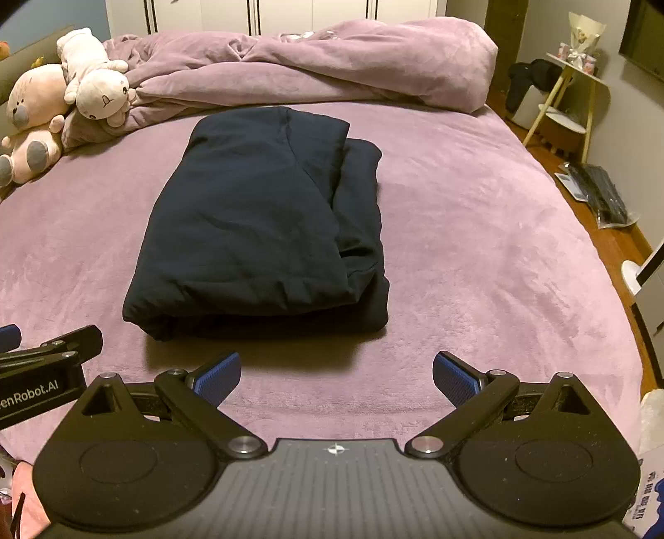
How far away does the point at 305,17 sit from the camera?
1523mm

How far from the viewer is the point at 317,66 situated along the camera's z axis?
2.093 ft

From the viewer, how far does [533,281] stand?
0.355 m

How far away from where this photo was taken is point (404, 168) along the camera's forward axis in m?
0.507

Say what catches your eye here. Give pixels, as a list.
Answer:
- side stand (580,72)

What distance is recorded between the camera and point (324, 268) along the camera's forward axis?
0.813 ft

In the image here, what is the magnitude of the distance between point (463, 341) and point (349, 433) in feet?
0.508

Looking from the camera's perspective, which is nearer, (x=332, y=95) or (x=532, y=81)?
(x=332, y=95)

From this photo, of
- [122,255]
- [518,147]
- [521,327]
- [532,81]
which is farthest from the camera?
[532,81]

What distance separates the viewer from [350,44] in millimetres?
618

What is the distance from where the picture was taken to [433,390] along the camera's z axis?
0.280m

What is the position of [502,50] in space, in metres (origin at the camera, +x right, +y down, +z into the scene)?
(1.713, -2.388, 2.235)

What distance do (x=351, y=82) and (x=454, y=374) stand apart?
0.778m

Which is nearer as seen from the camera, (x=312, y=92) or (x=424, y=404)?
(x=424, y=404)

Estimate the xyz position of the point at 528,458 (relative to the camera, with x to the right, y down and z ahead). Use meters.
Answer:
(0.038, 0.035, 0.046)

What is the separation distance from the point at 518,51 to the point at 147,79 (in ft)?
10.284

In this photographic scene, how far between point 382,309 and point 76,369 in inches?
10.23

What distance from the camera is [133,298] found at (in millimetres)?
243
